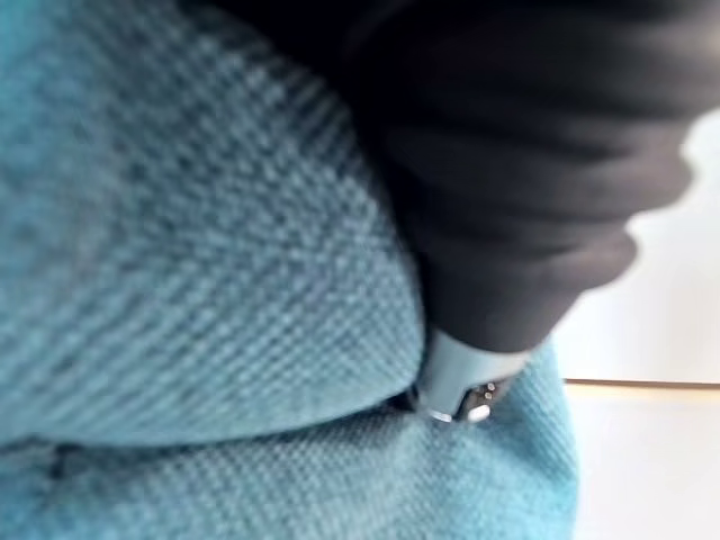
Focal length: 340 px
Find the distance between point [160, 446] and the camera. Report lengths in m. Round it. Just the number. 0.05
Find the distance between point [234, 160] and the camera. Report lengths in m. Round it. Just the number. 0.04
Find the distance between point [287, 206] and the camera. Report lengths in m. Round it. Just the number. 0.05
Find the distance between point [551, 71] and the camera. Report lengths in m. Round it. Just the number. 0.04
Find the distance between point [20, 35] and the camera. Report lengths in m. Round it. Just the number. 0.04
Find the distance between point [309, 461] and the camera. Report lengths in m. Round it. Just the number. 0.08
